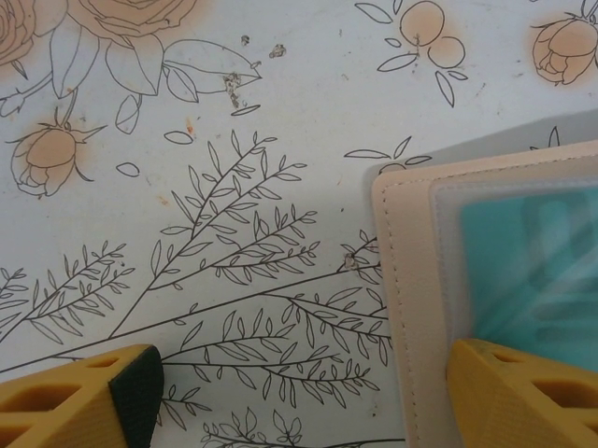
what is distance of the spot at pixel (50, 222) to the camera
96 mm
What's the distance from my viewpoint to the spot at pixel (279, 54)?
97 mm
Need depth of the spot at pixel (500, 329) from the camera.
92 mm
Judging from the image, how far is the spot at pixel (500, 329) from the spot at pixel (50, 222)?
119 mm
